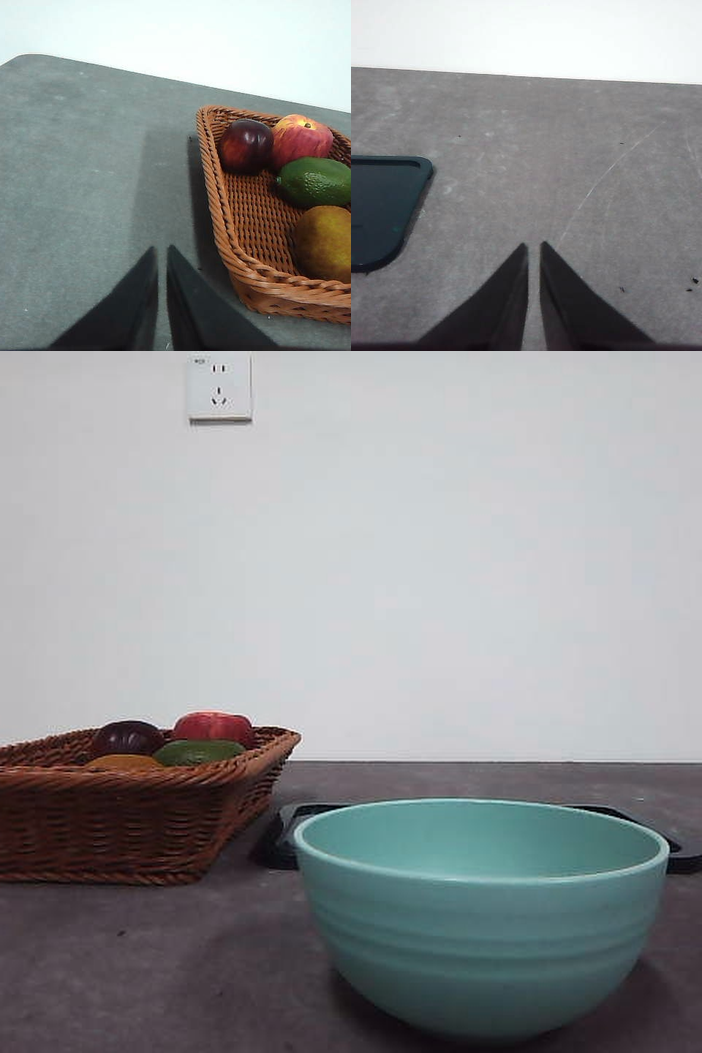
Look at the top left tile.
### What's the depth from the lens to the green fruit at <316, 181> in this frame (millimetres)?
The depth is 339 millimetres.

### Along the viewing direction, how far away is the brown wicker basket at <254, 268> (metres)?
Close to 0.205 metres.

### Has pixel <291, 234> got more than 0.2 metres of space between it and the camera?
Yes

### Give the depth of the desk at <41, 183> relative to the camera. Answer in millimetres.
About 321 millimetres from the camera.

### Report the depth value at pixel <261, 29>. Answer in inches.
Pixel <261, 29> sits about 25.7 inches away.

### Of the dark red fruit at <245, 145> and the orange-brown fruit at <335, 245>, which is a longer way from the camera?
The dark red fruit is further away.

